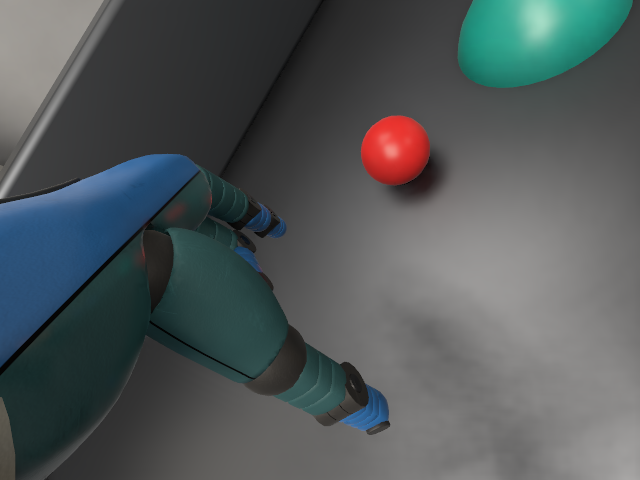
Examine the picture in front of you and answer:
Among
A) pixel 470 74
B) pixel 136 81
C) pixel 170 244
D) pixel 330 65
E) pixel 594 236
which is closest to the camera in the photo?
pixel 170 244

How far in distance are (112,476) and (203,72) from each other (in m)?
0.486

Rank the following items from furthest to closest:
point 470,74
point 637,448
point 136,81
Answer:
1. point 136,81
2. point 470,74
3. point 637,448

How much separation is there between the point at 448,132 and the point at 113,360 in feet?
0.958

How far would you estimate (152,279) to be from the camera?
0.076m

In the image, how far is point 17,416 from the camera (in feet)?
0.155

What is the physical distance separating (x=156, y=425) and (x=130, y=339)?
1.263 ft

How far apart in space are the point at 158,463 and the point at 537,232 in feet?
1.346

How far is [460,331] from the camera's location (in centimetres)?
22.5

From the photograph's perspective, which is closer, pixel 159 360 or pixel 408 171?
pixel 408 171

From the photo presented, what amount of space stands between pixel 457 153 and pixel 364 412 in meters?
0.223

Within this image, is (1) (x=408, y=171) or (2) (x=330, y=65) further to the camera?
(2) (x=330, y=65)

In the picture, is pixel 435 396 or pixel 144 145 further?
pixel 144 145

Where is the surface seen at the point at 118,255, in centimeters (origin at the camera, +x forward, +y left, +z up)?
(6.7, 4.0, -0.3)

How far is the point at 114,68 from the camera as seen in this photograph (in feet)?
1.162

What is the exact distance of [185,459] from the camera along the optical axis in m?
0.329

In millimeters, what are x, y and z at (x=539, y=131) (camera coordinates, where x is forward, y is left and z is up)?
(242, -158, 78)

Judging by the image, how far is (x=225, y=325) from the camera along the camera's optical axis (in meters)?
0.084

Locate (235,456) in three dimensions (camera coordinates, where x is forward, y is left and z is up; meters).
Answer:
(0.296, 0.074, -0.190)

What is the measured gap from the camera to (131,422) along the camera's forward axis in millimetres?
400

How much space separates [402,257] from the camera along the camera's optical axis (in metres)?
0.270

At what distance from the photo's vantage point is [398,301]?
25.9 centimetres

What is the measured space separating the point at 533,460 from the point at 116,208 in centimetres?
23.0
